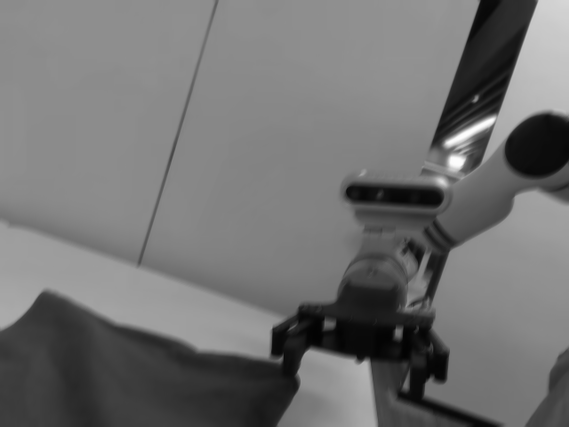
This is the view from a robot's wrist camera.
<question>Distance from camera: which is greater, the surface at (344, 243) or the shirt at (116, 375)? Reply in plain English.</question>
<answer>Of the surface at (344, 243) and the shirt at (116, 375), the more distant from the viewpoint is the surface at (344, 243).</answer>
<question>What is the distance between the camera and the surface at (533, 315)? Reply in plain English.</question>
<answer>The surface at (533, 315) sits 217.6 cm from the camera.</answer>
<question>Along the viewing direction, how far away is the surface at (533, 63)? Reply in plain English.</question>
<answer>From where the picture was taken, the surface at (533, 63) is about 227.0 cm away.</answer>
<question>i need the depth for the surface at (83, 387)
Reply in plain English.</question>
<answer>The surface at (83, 387) sits 32.2 cm from the camera.</answer>
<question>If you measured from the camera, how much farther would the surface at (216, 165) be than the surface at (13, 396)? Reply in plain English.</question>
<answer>The range offset of the surface at (216, 165) beyond the surface at (13, 396) is 55.4 cm.</answer>
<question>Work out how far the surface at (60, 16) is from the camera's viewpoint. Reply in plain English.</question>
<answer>Seen from the camera, the surface at (60, 16) lies at a depth of 86.8 cm.</answer>
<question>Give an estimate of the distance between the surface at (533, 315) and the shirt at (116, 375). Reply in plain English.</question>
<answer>From the surface at (533, 315) to the shirt at (116, 375) it is 216.7 cm.</answer>
